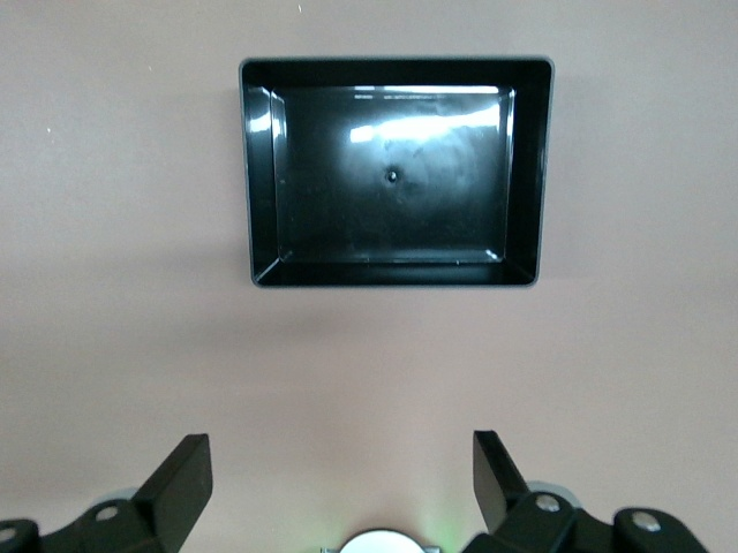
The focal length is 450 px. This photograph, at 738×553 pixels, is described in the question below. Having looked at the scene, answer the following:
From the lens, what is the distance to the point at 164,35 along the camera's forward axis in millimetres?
541

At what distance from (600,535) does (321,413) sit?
58.1cm

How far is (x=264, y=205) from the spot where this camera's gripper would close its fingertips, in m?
0.420

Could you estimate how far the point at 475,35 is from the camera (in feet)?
1.754

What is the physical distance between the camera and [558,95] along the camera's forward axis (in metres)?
0.548

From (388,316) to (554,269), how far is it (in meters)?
0.232

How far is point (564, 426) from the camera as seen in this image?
0.646 meters

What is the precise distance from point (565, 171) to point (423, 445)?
430mm

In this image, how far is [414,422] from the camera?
0.649 meters

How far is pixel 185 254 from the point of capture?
60.1 cm

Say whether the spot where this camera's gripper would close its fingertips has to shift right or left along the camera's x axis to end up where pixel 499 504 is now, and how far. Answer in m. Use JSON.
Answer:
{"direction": "right", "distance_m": 0.045}

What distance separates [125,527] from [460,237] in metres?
0.531

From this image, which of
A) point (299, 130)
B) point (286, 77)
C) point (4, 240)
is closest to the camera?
point (286, 77)

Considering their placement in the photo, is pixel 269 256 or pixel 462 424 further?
pixel 462 424

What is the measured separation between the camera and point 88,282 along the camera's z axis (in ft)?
2.010

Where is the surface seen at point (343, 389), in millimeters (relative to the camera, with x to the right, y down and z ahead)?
(-41, 160, 641)

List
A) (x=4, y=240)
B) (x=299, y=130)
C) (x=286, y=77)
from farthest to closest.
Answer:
(x=4, y=240)
(x=299, y=130)
(x=286, y=77)

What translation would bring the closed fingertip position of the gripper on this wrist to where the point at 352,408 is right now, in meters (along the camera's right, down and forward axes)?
(-0.018, 0.129, 0.483)

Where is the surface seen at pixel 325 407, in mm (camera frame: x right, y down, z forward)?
(-67, 187, 647)

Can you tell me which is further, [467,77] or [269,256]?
[269,256]

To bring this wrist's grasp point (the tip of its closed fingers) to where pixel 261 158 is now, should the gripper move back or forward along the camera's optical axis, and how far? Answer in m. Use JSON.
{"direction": "forward", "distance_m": 0.362}

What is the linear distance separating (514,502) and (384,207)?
494mm

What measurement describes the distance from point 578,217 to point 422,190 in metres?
0.207

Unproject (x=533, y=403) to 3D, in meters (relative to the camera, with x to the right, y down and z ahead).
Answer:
(0.232, 0.181, 0.639)

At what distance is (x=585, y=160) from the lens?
1.850ft

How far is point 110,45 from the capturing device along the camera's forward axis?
545mm
